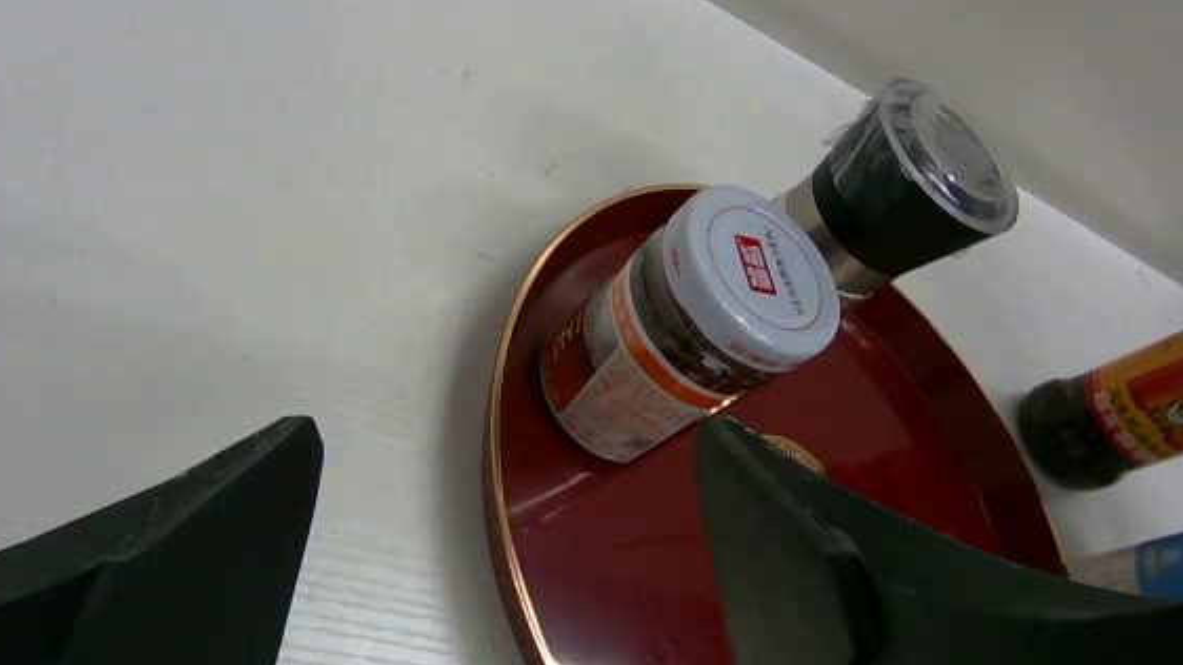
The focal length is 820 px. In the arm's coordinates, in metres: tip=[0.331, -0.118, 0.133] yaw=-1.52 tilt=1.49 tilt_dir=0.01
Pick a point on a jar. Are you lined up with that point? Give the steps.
Jar: pixel (704, 335)
Spot straight below the gripper: (306, 603)
Offset right in the picture ≈ 0.080 m
Offset up in the picture ≈ 0.067 m
Picture right, in the arm's axes = (cos(yaw), sin(yaw)) = (cos(-1.52), sin(-1.52)) = (0.051, -0.999)
Picture up, in the arm's axes = (-sin(yaw), cos(yaw)) = (0.999, 0.051)
Move = offset right × picture right + offset up × picture up = 0.080 × (0.051, -0.999) + 0.067 × (0.999, 0.051) = (0.071, -0.077) m
Target = tip + move = (0.331, -0.118) + (0.071, -0.077) = (0.402, -0.195) m
Distance to move = √(0.071² + (-0.077)²) = 0.105 m
Lined up (within 0.02 m)? 0.105 ≥ 0.02, so no
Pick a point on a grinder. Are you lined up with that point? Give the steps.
Grinder: pixel (904, 186)
Spot straight below the gripper: (306, 603)
Offset right in the picture ≈ 0.128 m
Offset up in the picture ≈ 0.113 m
Picture right, in the arm's axes = (cos(yaw), sin(yaw)) = (cos(-1.52), sin(-1.52)) = (0.051, -0.999)
Picture up, in the arm's axes = (-sin(yaw), cos(yaw)) = (0.999, 0.051)
Move = offset right × picture right + offset up × picture up = 0.128 × (0.051, -0.999) + 0.113 × (0.999, 0.051) = (0.119, -0.122) m
Target = tip + move = (0.331, -0.118) + (0.119, -0.122) = (0.450, -0.240) m
Distance to move = √(0.119² + (-0.122)²) = 0.170 m
Lined up (within 0.02 m)? 0.170 ≥ 0.02, so no
